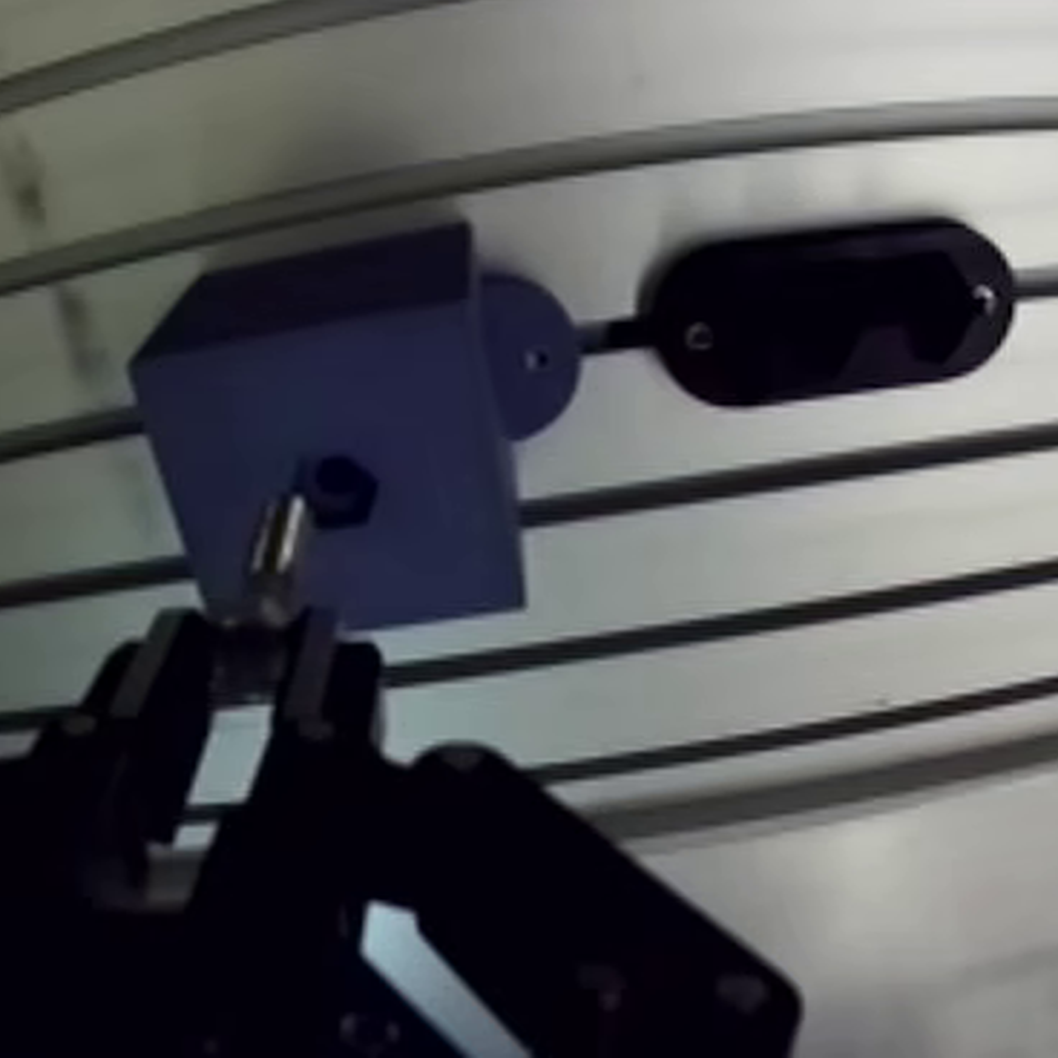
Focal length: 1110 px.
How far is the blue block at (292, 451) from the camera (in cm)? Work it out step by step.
Real span ≈ 7.4 cm
Edges: (166, 474), (500, 414)
Span in pixels = sqrt((500 - 166)^2 + (474 - 414)^2) = 339 px
Depth = focal length * real span / span in pixels = 1110 * 7.4 / 339 = 24.2 cm
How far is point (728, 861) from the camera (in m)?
0.380
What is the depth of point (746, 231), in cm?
27.7
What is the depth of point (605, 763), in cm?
37.4
